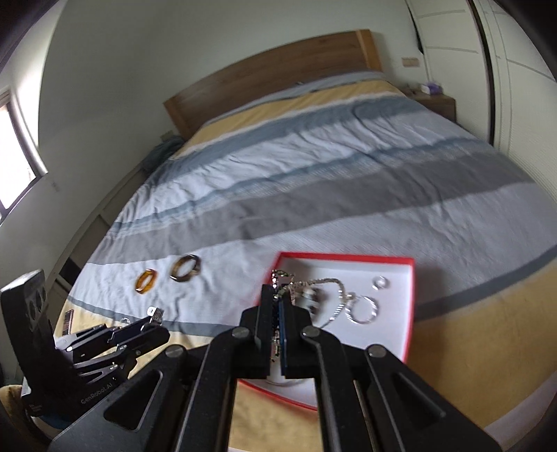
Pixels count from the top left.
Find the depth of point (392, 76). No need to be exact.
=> 48 inches
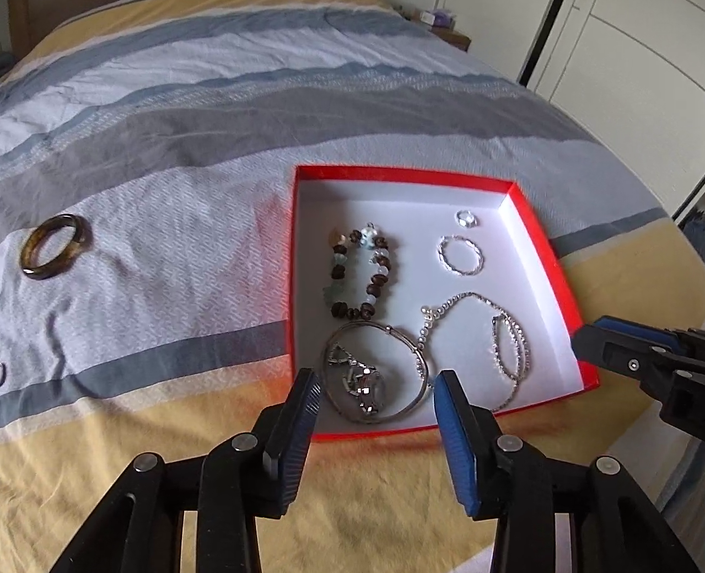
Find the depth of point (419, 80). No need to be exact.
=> 20 inches
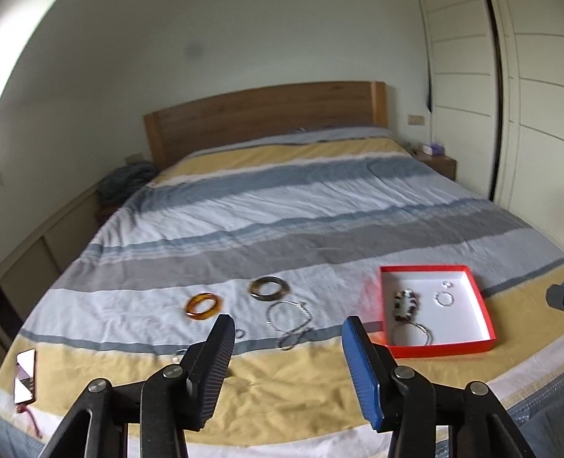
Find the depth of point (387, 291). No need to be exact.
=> 20 inches
